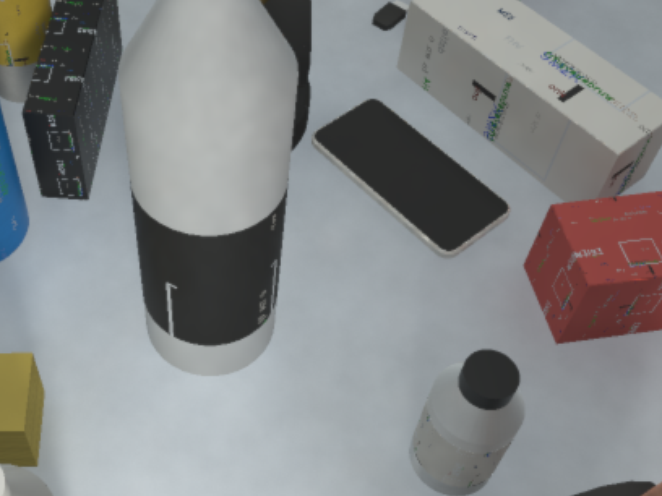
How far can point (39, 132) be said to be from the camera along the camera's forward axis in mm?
633

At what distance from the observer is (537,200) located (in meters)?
0.735

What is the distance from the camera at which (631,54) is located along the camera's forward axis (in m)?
0.842

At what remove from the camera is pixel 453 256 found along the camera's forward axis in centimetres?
69.3

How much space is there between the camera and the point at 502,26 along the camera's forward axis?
2.424 feet

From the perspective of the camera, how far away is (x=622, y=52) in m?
0.842

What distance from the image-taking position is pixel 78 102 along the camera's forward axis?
0.632 metres

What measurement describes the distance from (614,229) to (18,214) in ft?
1.302

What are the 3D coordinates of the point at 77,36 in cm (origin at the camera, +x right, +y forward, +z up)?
(-18.3, 66.6, 15.3)

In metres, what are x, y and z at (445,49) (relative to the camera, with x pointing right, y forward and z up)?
(0.087, 0.748, 0.154)

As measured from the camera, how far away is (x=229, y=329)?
57.6 centimetres
